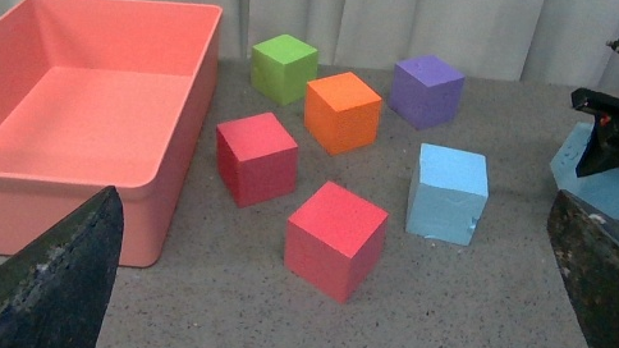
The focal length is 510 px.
<question>A time-of-flight sensor at the camera times light round trips. Which gives the longer round trip: the purple cube at pixel <426, 92> or the block at pixel <334, 233>?</question>
<answer>The purple cube</answer>
<question>If y grows downward from the top of the photo, does the purple cube at pixel <426, 92> have a smaller y than the block at pixel <334, 233>?</question>
<answer>Yes</answer>
